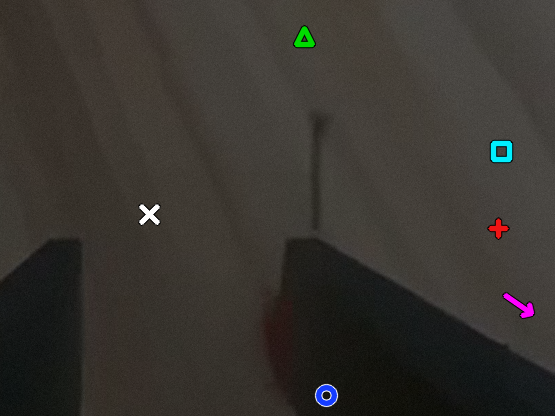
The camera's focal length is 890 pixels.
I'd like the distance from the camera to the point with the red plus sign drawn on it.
~24.5 cm
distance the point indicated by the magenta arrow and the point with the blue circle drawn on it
~15.5 cm
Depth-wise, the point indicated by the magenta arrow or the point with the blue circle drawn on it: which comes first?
the point with the blue circle drawn on it
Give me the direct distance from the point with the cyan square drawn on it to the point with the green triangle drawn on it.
~6.1 cm
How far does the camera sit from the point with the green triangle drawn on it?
~25.3 cm
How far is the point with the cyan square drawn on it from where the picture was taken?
~25.4 cm
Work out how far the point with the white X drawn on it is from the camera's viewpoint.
~22.4 cm
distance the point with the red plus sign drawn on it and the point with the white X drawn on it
~9.1 cm
